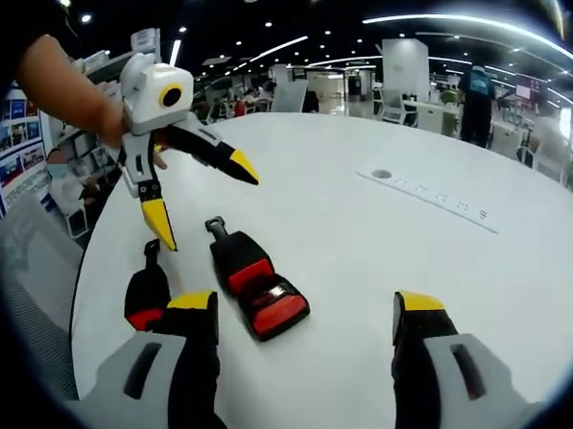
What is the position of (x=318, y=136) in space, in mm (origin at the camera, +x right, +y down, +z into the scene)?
(113, -282, 694)

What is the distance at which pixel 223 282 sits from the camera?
21.3 centimetres

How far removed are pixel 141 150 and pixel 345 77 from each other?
6.19 m

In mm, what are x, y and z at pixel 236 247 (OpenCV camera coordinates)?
(-54, 35, 212)

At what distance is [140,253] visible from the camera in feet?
0.87

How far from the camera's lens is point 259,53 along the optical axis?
15.417 feet

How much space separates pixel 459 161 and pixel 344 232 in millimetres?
521

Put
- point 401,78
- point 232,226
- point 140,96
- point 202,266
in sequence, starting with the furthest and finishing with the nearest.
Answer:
point 401,78, point 232,226, point 202,266, point 140,96

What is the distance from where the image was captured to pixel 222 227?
0.957ft

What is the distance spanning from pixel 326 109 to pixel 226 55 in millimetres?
3484

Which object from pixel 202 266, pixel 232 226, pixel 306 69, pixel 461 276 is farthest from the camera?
pixel 306 69

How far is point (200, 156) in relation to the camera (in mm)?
221

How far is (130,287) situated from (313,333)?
0.20 metres

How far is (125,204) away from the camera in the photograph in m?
0.44

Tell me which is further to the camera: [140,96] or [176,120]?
[176,120]

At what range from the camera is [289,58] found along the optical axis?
486.1 cm

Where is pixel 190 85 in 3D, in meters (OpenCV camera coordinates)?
(-0.105, -0.135, 0.168)

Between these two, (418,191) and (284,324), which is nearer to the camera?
(284,324)

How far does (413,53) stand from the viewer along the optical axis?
276.0 cm

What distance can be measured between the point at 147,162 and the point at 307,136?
24.76 inches

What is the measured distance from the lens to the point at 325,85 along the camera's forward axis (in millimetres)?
5032

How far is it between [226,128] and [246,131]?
309 millimetres

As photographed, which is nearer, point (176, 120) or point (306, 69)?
point (176, 120)
